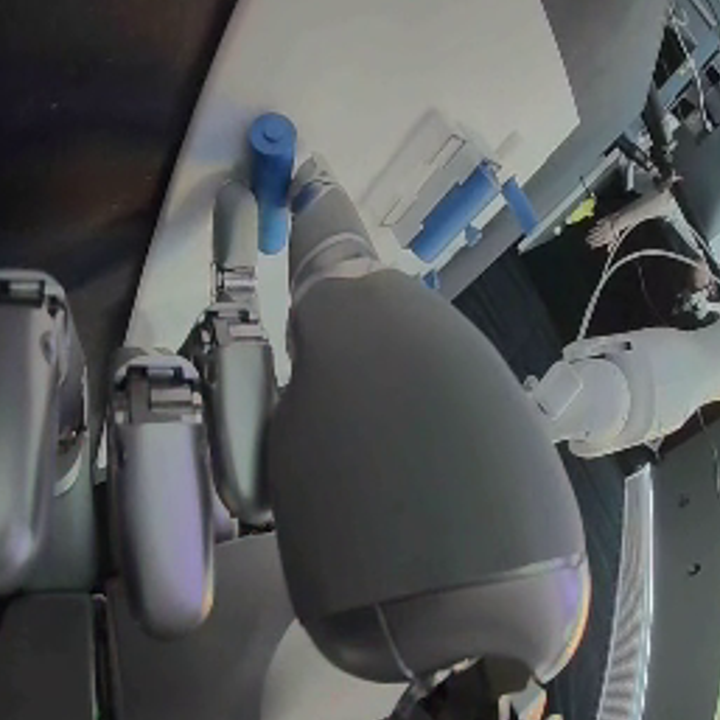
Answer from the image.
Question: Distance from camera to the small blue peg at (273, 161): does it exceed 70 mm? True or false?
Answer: True

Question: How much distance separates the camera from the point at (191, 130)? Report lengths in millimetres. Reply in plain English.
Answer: It's 89 mm away.

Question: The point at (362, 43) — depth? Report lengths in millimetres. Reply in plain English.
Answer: The depth is 100 mm.

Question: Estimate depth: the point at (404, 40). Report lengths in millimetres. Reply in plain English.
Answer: Looks like 109 mm.

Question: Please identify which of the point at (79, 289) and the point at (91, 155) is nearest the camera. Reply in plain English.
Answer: The point at (91, 155) is closer.

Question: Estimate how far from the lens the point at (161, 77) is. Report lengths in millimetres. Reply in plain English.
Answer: 72 mm.

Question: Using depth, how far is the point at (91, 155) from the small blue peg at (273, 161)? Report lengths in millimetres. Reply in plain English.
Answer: Best guess: 52 mm.

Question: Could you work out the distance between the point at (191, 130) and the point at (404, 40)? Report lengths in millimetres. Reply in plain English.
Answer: Straight line: 75 mm.

